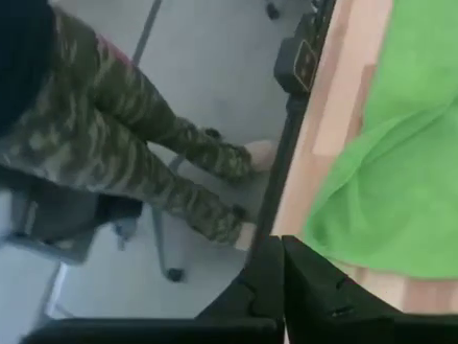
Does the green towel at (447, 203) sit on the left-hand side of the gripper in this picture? no
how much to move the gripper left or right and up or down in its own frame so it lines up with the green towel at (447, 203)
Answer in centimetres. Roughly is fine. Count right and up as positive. [17, -6]
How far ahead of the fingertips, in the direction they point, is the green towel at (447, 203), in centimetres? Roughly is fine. 18
